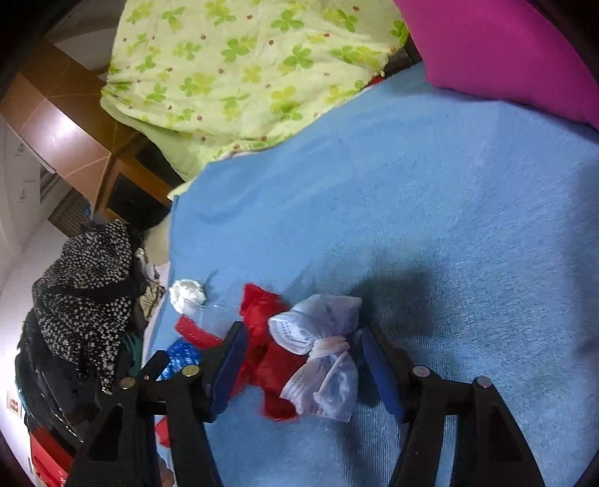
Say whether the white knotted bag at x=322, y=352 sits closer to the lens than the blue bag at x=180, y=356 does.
Yes

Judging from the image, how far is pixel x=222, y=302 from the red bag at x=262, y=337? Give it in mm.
154 millimetres

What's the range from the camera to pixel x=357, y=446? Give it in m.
0.103 metres

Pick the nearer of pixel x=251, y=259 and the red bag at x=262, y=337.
The red bag at x=262, y=337

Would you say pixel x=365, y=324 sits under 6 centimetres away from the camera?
No

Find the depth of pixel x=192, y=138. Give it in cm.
73.9 centimetres

